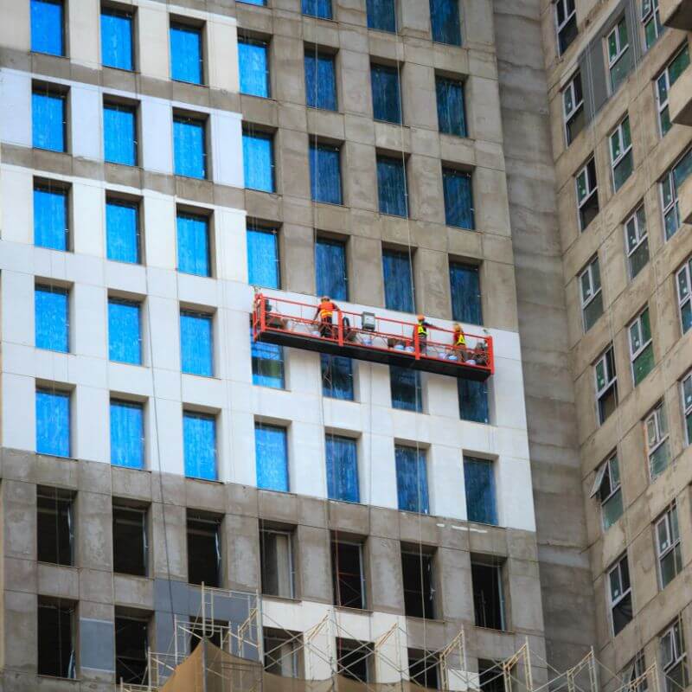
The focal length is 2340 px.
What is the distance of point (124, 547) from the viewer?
2926 inches

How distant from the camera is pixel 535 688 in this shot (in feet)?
252

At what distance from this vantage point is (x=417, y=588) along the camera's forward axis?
7794cm

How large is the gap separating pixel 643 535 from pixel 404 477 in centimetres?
837

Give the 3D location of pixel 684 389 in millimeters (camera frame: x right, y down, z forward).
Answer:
(10997, 1419, 75938)

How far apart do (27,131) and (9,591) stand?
1664 cm

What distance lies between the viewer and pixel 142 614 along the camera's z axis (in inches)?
2876

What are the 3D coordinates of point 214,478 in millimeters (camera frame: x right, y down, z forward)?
(-4308, 4337, 76375)

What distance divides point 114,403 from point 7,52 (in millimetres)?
13116

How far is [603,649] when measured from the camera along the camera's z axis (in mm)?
78750

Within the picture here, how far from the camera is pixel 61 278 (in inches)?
3022

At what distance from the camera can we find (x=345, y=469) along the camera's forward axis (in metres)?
78.7

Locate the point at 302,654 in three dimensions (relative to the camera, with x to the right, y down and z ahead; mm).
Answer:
(-1389, 9808, 74375)

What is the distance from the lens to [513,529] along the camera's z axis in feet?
262

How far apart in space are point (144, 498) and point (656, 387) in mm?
17340

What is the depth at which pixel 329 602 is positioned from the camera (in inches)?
2980

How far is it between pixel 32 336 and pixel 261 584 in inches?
429

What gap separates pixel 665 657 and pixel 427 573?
8.58 metres
